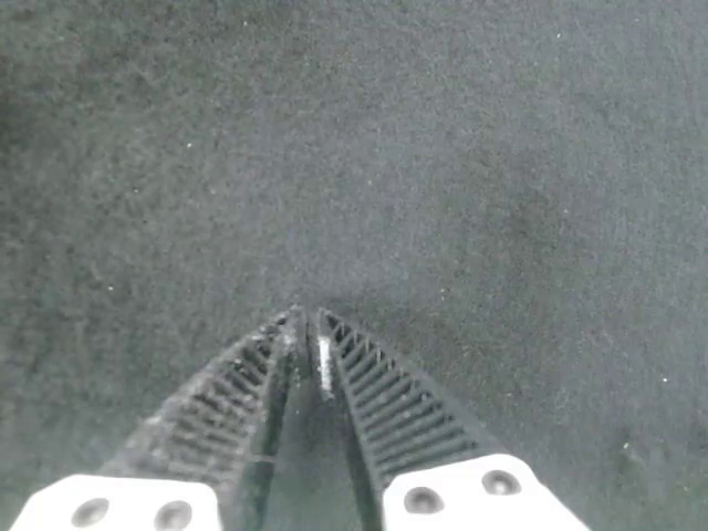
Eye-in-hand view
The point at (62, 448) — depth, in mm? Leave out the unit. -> 126
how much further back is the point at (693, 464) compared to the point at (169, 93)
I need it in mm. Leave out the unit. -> 60
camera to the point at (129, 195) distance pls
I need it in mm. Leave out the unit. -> 139
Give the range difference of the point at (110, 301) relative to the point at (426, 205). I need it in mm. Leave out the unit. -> -40
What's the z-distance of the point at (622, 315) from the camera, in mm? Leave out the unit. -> 201
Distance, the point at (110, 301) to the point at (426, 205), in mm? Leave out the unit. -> 103
